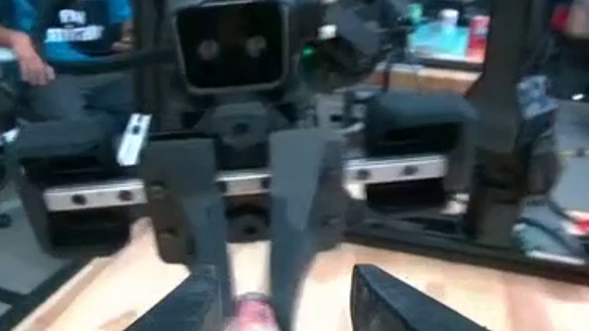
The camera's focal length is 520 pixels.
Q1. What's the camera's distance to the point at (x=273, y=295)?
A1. 15.8 cm

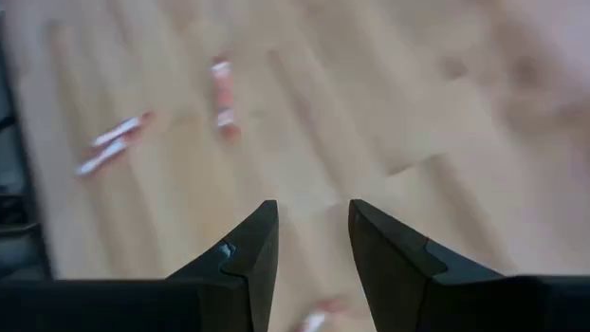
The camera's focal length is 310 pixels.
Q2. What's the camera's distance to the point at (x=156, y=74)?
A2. 32.7 cm

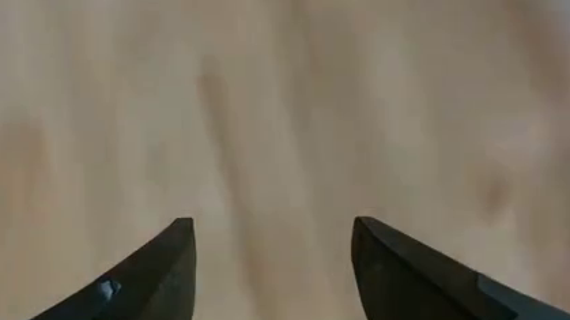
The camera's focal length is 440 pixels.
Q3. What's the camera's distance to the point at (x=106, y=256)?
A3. 21.8 cm

